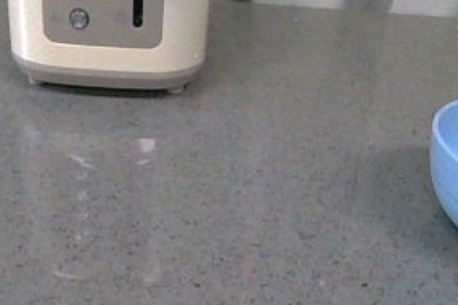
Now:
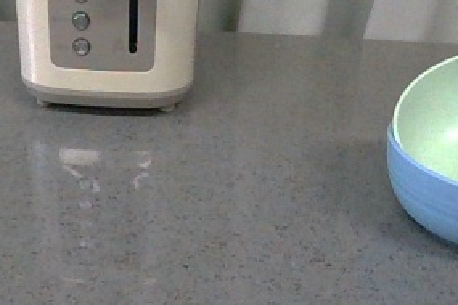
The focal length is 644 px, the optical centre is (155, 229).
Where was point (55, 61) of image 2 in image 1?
[49, 35]
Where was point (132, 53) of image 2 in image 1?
[137, 27]
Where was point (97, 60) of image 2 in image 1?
[96, 34]
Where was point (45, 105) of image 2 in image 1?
[38, 84]
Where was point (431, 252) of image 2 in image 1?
out of view
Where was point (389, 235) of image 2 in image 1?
[432, 247]
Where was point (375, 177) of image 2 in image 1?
[411, 175]
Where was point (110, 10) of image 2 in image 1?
out of view
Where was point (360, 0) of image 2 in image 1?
out of view
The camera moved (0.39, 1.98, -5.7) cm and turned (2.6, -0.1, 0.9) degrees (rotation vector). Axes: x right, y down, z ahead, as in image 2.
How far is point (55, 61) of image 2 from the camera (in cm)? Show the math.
Same point in image 1: (49, 35)
Lens distortion: small
Corrected for the turn = (49, 35) rotated by (-2.6, 0.1, -0.9) degrees = (49, 68)
Disparity in y = 68 - 61 = 7 px, too small to triangulate
Depth: about 51.4 cm
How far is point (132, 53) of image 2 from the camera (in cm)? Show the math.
Same point in image 1: (137, 27)
Lens distortion: small
Corrected for the turn = (137, 27) rotated by (-2.6, 0.1, -0.9) degrees = (135, 59)
Disparity in y = 59 - 53 = 6 px, too small to triangulate
Depth: about 50.6 cm
